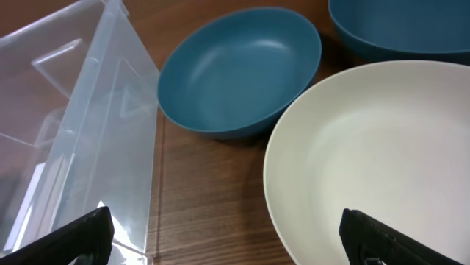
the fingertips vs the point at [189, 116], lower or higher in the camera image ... lower
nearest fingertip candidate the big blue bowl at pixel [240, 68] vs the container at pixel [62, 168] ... container
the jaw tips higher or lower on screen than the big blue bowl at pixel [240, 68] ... lower
